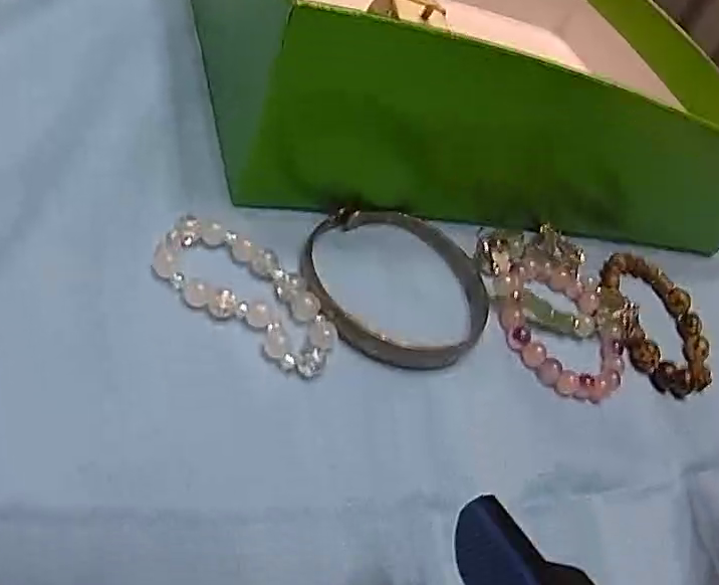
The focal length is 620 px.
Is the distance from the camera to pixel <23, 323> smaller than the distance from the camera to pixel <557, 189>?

Yes

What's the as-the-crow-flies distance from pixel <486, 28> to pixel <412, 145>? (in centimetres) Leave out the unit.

22.2

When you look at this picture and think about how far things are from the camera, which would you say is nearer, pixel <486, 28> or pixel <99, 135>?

pixel <99, 135>

